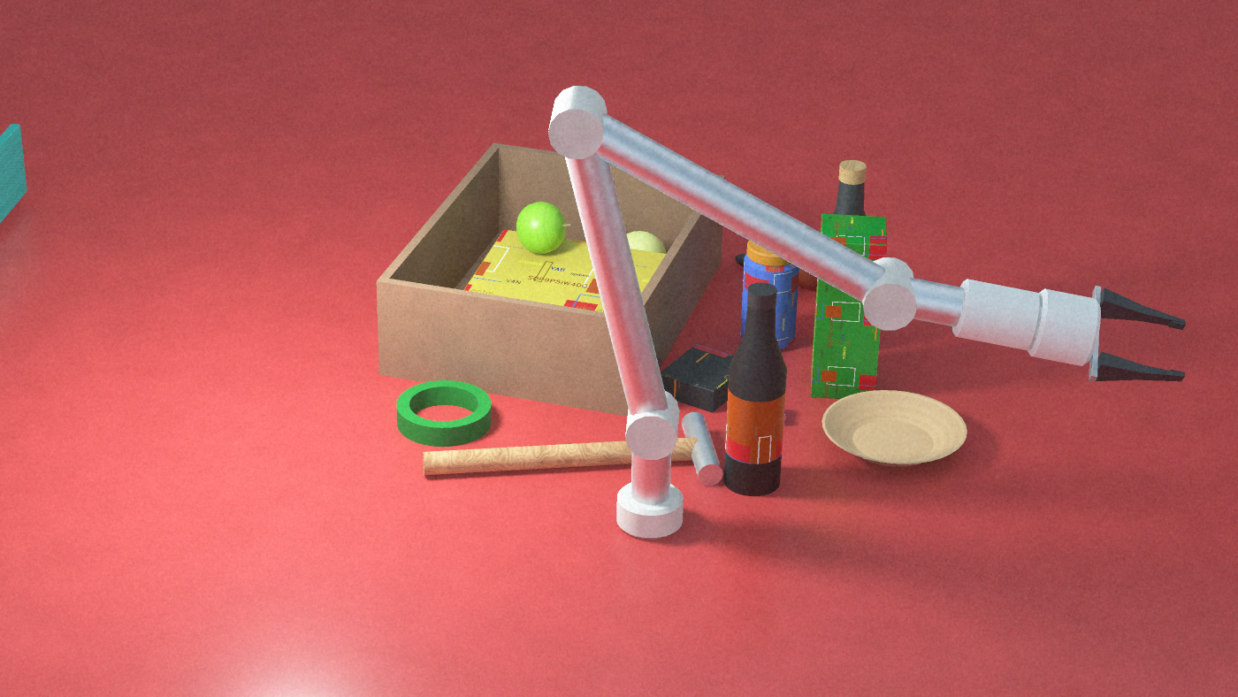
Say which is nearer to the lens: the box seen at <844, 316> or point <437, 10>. Looking at the box seen at <844, 316> and point <437, 10>, the camera sits closer to the box seen at <844, 316>.
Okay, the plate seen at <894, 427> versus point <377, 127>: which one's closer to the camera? In the comparison between the plate seen at <894, 427> and point <377, 127>, the closer to the camera is the plate seen at <894, 427>.
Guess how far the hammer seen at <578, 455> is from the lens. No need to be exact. The range from the camera to the hammer seen at <578, 455> is 2.6 m.
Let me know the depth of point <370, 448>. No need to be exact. The camera is separated from point <370, 448> by 2.7 m.
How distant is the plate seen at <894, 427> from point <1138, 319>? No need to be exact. The vector from point <1138, 319> to the plate seen at <894, 427> has a length of 0.4 m.
